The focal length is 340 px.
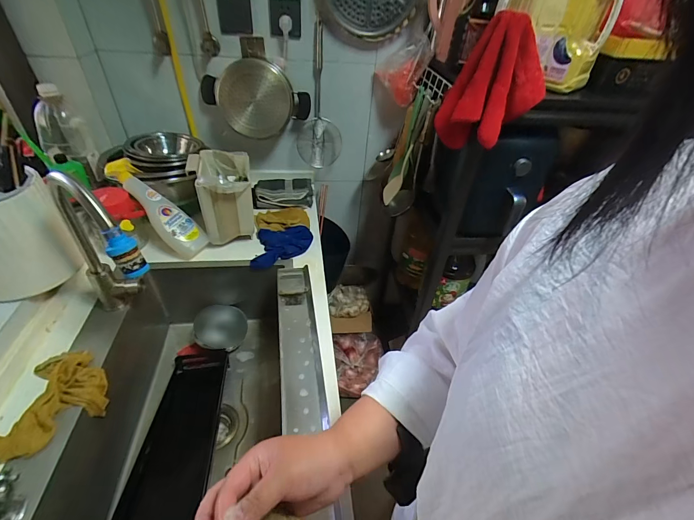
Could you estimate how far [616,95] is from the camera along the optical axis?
2.851 feet

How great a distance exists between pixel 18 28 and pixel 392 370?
1058mm

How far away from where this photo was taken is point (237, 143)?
116.7 cm

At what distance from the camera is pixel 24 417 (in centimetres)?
56.4

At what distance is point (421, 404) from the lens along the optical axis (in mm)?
381

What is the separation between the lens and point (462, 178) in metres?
0.904

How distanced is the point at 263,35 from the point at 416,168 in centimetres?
58.5

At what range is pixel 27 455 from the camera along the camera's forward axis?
0.535m

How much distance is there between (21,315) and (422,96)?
1163mm

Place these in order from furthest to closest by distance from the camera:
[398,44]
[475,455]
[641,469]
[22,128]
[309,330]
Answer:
[398,44] → [22,128] → [309,330] → [475,455] → [641,469]

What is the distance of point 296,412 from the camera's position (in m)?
0.634

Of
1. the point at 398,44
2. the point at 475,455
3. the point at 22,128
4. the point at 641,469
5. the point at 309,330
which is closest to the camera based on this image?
the point at 641,469

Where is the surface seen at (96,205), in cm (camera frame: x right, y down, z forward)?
(-37.2, -8.2, 50.9)

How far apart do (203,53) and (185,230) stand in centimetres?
44.8

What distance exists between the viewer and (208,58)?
880 millimetres

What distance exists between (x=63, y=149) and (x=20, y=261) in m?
0.392

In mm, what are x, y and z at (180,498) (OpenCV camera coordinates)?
(-408, 584, 841)

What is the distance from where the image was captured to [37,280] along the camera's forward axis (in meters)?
0.645

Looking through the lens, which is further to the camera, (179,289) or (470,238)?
(470,238)

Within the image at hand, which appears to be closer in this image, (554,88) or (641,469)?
(641,469)

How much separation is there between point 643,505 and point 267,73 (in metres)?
1.048

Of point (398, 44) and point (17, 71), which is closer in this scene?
point (17, 71)

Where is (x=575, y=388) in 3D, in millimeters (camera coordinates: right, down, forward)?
(128, 72, 193)
